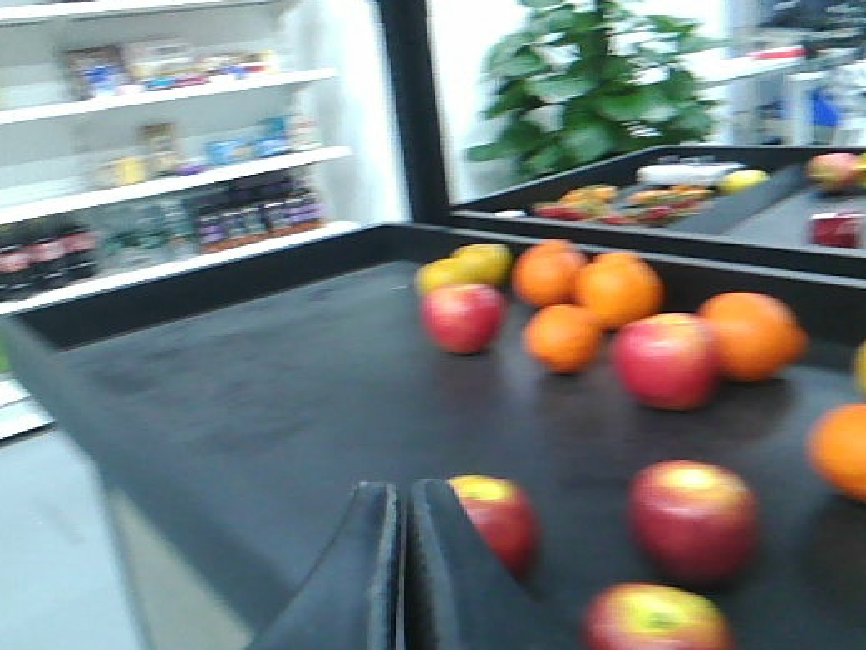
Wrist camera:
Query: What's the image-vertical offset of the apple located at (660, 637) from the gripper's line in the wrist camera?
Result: 21.2cm down
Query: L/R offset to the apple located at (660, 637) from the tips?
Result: 13.2cm right
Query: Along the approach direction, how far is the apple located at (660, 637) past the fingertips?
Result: 22.4cm
